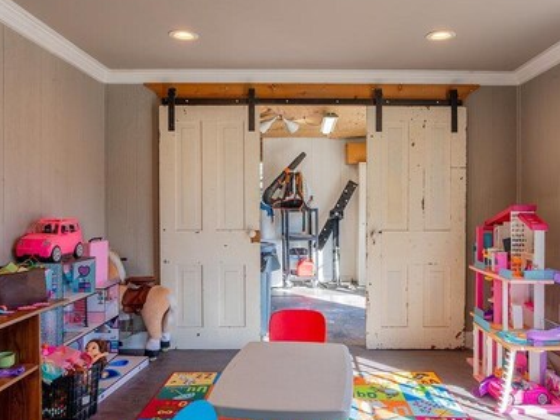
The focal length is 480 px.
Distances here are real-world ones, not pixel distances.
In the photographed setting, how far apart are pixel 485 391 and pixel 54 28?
3958mm

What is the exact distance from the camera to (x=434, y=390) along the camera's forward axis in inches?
134

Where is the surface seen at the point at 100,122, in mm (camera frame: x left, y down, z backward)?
(1636, -800, -4409)

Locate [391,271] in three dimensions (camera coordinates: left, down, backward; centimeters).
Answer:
(-105, 58, -442)

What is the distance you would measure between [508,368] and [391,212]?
1.73 metres

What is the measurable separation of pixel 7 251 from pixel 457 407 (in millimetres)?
3079

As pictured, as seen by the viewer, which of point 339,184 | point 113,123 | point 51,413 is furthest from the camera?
point 339,184

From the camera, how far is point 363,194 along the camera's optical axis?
25.6 ft

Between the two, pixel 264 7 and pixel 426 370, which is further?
pixel 426 370

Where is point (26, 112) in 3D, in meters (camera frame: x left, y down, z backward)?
(1.70, -0.66, -3.25)

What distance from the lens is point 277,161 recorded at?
8068mm

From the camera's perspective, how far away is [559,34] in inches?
133

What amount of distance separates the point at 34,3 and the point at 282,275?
5.62 m

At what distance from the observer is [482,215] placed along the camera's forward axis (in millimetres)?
4442

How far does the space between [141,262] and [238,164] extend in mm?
1303

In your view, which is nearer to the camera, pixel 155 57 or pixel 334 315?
pixel 155 57

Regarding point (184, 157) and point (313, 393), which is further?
point (184, 157)

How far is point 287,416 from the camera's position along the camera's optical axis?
1529 millimetres

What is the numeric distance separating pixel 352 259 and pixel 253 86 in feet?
14.5

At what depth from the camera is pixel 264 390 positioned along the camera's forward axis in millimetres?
1721

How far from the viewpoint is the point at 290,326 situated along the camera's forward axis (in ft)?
8.79

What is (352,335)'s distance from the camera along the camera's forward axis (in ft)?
16.0

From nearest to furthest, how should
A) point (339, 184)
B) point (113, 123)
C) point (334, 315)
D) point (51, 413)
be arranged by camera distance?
1. point (51, 413)
2. point (113, 123)
3. point (334, 315)
4. point (339, 184)
